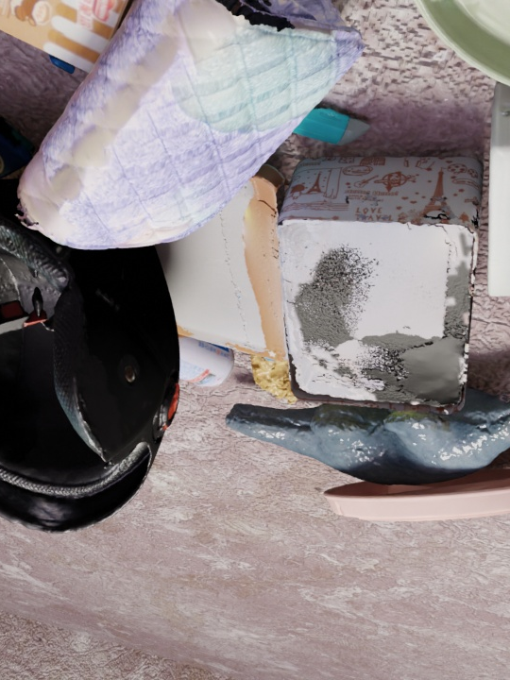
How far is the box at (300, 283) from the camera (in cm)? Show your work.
Edge pixels: (159, 258), (476, 258)
Actual size ≈ 23.4 cm
Size in pixels = 476 − 159 = 317 px
Focal length ≈ 870 px
Depth = focal length × actual size / size in pixels = 870 × 23.4 / 317 = 64.2 cm
